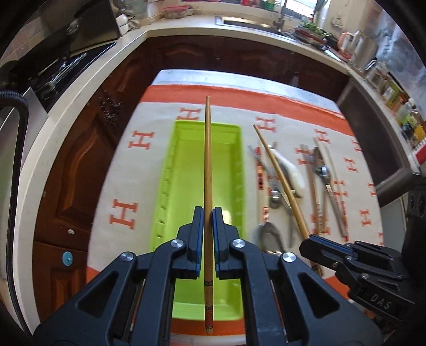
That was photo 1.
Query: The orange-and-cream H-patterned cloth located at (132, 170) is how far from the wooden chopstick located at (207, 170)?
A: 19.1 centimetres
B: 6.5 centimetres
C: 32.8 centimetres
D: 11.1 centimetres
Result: A
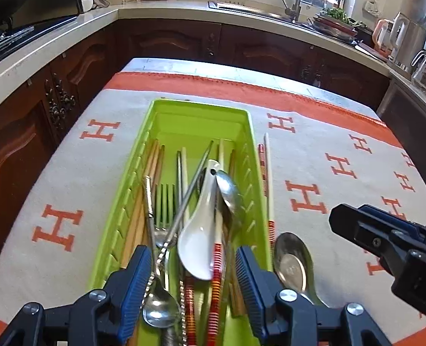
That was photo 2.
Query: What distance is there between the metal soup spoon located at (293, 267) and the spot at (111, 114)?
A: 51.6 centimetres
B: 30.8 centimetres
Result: B
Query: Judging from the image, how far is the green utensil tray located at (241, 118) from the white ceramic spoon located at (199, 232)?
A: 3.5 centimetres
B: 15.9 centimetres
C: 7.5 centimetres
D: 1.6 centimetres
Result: B
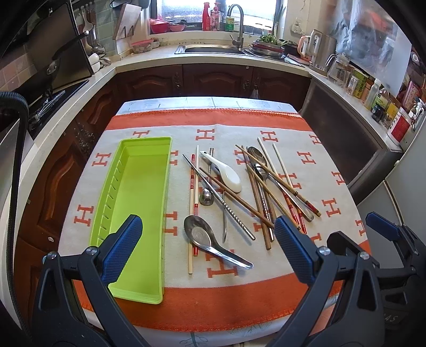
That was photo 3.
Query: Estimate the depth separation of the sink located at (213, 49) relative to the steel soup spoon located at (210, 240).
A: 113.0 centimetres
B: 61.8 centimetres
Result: B
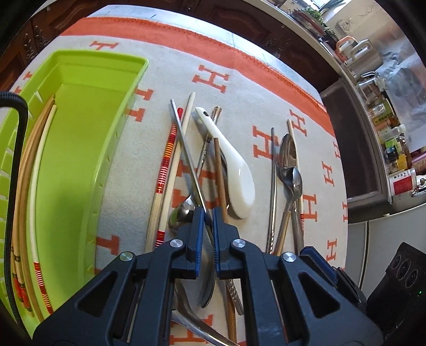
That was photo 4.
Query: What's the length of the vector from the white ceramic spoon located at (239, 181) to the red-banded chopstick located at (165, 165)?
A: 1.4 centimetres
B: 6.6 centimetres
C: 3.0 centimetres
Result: B
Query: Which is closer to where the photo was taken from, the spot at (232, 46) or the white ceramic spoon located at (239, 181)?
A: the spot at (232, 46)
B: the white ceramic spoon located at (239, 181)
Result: B
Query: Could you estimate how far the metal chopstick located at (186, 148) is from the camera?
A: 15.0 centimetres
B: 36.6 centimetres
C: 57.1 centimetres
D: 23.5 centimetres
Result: A
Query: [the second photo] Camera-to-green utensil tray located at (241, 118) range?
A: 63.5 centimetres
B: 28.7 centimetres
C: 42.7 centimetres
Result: B
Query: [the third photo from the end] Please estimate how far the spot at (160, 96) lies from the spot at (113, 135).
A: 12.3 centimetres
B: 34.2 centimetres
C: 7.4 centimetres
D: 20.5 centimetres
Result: A
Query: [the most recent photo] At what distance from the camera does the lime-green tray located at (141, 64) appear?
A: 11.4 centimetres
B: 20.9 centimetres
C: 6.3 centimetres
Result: A
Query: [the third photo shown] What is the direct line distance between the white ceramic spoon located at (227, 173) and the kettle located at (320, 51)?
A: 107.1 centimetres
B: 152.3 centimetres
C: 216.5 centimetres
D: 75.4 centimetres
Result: A
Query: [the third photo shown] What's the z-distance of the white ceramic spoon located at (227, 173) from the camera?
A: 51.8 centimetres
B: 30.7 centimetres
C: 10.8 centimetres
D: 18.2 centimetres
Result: B
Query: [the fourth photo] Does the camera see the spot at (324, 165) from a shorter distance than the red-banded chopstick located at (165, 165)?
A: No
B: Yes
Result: A
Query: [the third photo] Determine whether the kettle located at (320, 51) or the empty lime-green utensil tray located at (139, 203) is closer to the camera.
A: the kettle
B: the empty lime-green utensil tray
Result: B
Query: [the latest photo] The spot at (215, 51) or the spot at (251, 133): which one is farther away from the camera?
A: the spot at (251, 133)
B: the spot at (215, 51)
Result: B
